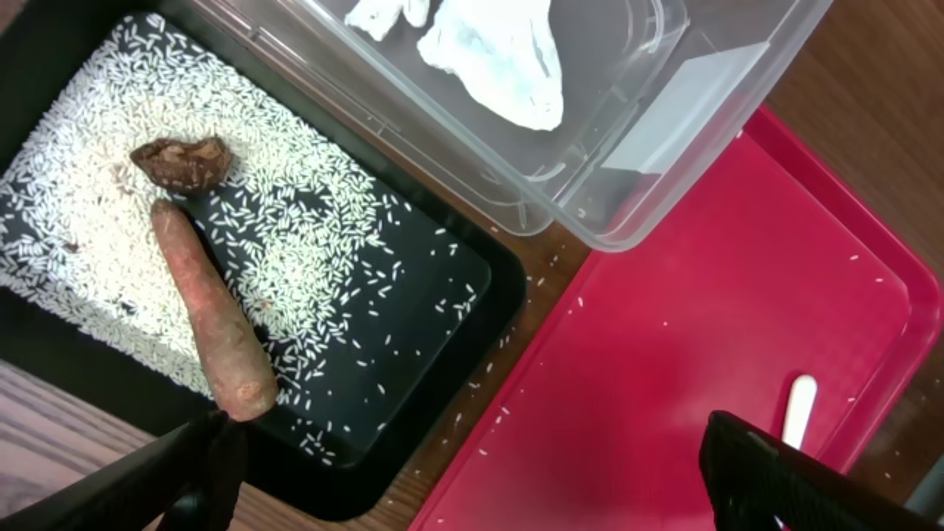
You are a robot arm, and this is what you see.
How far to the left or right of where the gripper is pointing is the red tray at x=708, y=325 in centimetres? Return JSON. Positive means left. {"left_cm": -17.2}
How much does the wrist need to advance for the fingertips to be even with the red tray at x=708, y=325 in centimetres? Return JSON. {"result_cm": 22.5}
